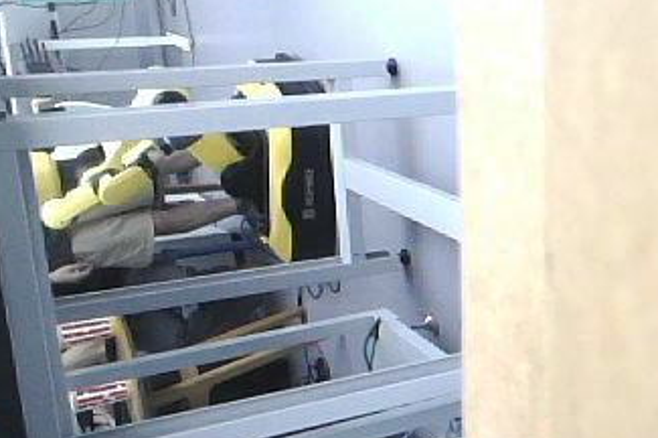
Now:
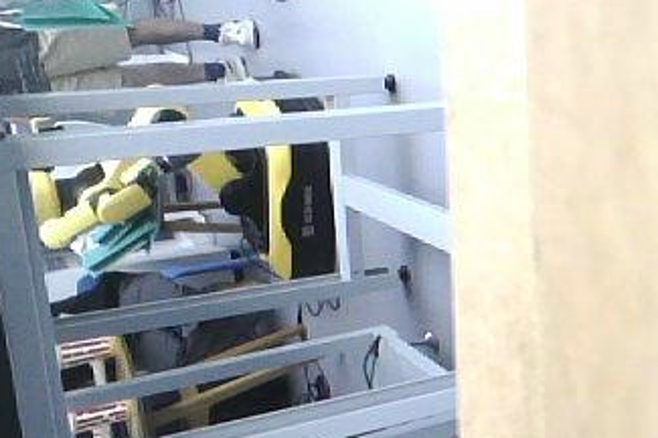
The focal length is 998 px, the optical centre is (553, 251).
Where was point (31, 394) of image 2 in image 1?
[32, 373]
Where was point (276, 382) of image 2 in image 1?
[276, 363]
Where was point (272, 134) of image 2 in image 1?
[273, 117]
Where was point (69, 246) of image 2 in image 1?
[70, 226]
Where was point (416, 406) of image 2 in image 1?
[416, 388]
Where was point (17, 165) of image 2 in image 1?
[18, 145]
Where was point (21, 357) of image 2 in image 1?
[22, 337]
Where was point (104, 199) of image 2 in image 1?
[105, 180]
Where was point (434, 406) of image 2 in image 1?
[434, 388]
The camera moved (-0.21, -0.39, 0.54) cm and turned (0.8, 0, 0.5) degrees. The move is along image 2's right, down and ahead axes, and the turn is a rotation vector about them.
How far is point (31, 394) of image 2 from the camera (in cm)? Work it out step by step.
In image 1: (32, 373)
Lens distortion: too large to triangulate
Depth ~ 180.8 cm
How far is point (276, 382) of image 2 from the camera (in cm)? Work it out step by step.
In image 1: (276, 363)
Lens distortion: small
Corrected for the turn = (276, 363) rotated by (-0.8, 0, -0.5) degrees = (277, 380)
Shift in y = 380 - 382 = -2 px, too small to triangulate
Depth ~ 365.9 cm
